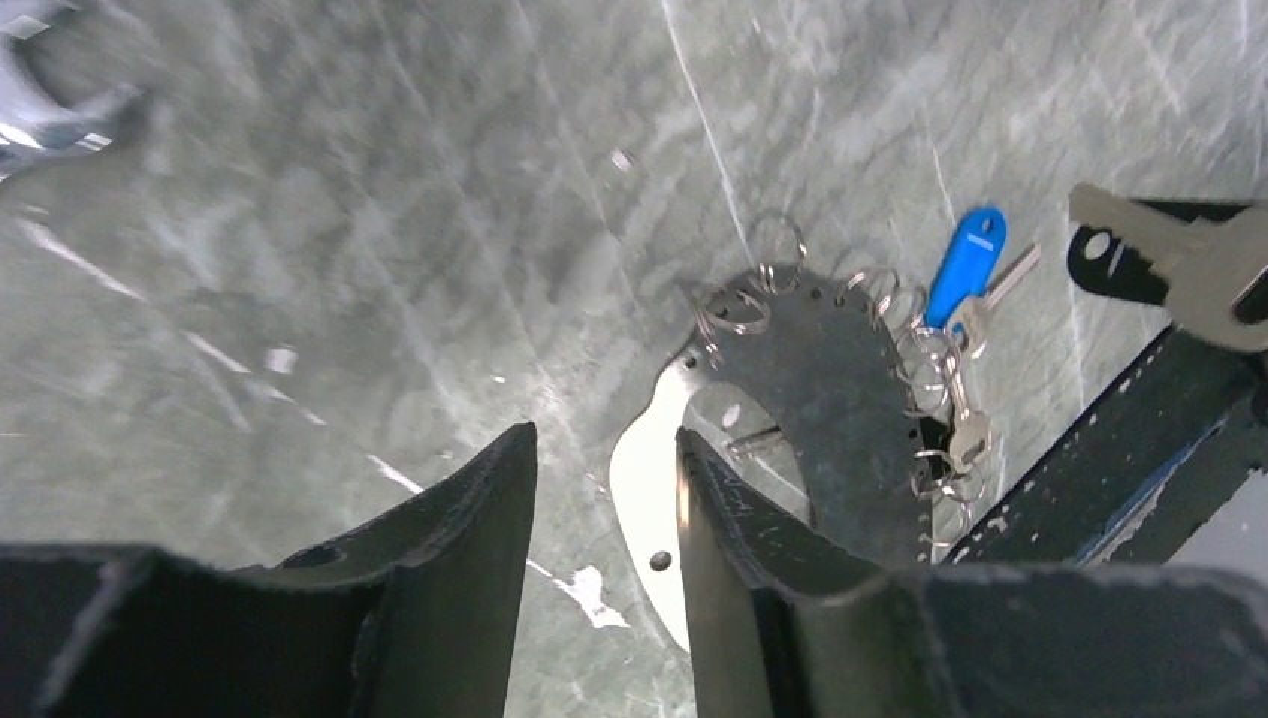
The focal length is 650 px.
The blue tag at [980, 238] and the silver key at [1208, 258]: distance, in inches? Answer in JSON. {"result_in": 5}
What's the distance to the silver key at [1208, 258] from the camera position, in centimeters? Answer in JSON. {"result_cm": 12}
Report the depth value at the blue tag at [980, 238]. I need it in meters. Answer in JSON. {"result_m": 0.23}
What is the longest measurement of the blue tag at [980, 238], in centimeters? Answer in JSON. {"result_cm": 5}
